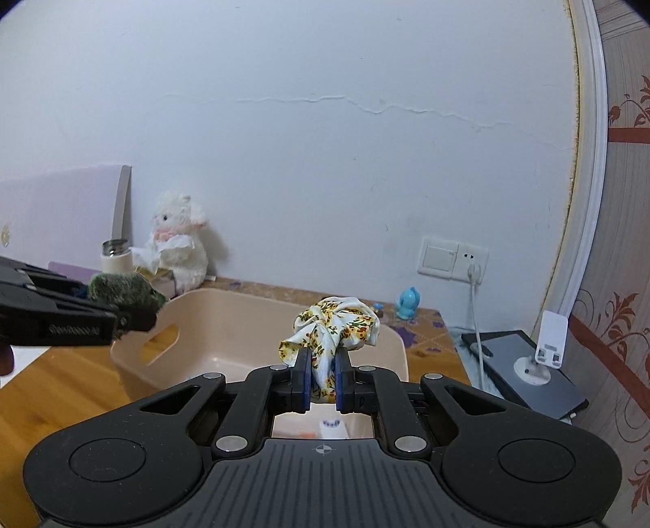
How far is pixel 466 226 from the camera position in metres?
0.670

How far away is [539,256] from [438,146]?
0.405m

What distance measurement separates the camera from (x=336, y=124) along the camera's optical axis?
2.015 feet

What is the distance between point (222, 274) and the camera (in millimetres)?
780

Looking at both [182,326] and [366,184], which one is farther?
[366,184]

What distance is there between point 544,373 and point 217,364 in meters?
0.694

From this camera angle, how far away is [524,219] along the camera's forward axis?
641 millimetres

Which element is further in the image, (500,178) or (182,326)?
(500,178)

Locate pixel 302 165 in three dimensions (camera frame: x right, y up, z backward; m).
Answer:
(-0.051, 0.274, -0.657)

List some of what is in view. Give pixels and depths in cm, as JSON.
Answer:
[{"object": "bag", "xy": [122, 291], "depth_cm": 18.8}, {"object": "tablet", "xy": [504, 359], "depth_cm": 61.0}, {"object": "yellow floral cloth scrunchie", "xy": [337, 325], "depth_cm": 14.9}]

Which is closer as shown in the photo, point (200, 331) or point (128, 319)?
point (128, 319)

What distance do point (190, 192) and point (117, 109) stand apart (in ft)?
1.266

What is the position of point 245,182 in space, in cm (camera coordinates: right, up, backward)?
(-19.2, 24.7, -68.3)

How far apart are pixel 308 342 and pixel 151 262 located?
0.562m

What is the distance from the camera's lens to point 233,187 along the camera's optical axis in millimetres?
689

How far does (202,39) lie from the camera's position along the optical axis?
0.539 metres

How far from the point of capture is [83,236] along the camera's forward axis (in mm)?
684

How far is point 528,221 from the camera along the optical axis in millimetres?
642
